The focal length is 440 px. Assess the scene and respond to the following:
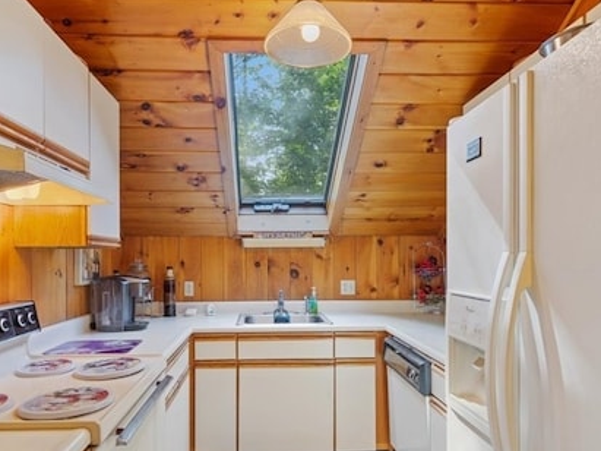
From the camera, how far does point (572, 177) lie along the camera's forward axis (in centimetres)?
89

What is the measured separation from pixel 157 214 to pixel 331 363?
4.82 ft

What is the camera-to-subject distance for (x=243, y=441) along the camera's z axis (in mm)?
2469

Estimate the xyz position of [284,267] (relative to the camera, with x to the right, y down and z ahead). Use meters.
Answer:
(-0.12, 0.30, 3.16)

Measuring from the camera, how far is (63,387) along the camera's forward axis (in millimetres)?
1279

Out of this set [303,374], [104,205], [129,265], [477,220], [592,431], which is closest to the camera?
[592,431]

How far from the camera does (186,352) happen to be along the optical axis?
2.32 m

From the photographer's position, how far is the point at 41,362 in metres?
1.58

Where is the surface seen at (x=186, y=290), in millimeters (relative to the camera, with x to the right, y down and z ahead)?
(-813, 465, 3083)

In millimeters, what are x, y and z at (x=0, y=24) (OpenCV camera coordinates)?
(-775, -515, 1152)

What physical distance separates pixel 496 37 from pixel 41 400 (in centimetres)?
228

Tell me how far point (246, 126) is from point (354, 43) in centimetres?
88

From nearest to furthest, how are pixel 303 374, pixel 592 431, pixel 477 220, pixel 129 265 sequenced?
pixel 592 431 → pixel 477 220 → pixel 303 374 → pixel 129 265

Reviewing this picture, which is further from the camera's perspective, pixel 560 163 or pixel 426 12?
pixel 426 12

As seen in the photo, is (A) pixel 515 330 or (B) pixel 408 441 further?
(B) pixel 408 441

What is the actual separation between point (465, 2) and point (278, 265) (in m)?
1.89

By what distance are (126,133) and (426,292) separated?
221 cm

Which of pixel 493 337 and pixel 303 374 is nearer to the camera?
pixel 493 337

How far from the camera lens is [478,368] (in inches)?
54.7

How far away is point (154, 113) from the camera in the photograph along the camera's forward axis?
90.3 inches

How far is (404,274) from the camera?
3231 millimetres

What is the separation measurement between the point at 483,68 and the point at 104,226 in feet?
6.30

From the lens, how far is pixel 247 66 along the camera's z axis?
8.01ft
